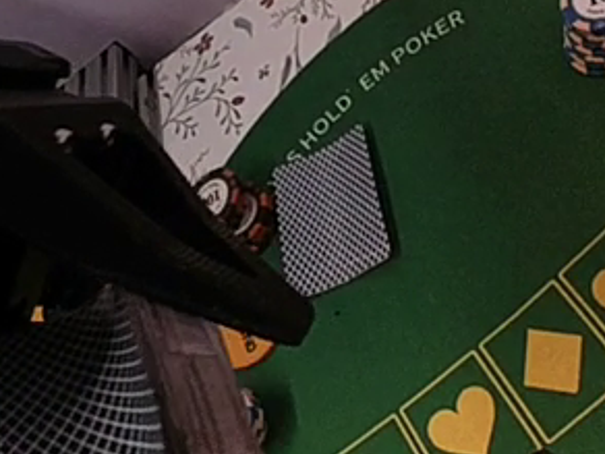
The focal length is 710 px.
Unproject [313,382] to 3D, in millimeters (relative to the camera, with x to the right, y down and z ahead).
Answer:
(6, 76, 342)

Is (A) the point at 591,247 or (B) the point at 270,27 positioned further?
(B) the point at 270,27

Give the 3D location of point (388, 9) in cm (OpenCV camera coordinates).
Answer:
(5.4, -13.0, 41.3)

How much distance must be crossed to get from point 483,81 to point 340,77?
0.313 feet

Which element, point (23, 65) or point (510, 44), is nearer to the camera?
point (23, 65)

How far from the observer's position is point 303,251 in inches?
14.64

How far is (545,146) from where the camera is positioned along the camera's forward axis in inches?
12.49

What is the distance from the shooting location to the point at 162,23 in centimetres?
59.5

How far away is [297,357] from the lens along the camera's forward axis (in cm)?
35.4

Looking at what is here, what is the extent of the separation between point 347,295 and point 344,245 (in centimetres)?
2.6

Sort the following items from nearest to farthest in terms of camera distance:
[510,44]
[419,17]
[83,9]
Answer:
[510,44] < [419,17] < [83,9]

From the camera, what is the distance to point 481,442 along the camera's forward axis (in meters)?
0.282

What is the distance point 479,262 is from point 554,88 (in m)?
0.092

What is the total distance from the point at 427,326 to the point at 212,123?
0.741 ft

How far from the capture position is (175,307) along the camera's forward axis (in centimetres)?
13.5

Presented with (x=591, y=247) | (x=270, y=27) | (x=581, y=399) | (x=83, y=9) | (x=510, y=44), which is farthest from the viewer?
(x=83, y=9)

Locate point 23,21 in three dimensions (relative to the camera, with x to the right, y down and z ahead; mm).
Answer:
(-241, -176, 562)

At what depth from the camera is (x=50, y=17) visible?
565 millimetres

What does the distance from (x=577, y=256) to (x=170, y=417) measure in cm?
22.9

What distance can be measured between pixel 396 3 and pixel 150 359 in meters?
0.344

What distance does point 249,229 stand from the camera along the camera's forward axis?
1.275 ft

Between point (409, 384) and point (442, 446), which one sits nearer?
point (442, 446)

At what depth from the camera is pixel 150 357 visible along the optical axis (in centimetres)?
11.8
